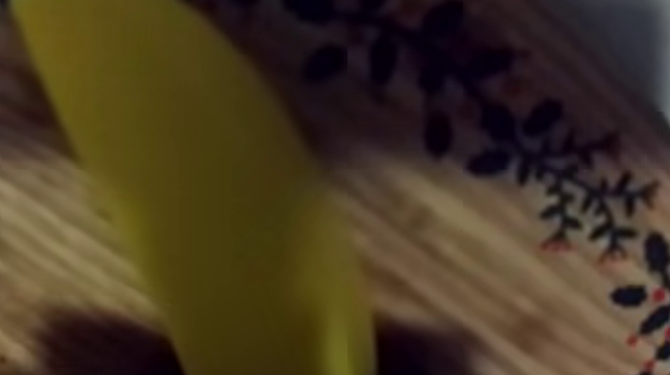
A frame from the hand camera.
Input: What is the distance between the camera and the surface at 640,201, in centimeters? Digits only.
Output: 12.7
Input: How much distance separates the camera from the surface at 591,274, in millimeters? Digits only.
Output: 132
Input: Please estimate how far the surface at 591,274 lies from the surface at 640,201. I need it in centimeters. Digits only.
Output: 1.8
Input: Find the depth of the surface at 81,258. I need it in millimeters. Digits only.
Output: 133
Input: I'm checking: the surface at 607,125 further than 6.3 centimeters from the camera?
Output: yes
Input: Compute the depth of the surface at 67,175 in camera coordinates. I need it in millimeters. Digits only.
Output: 127
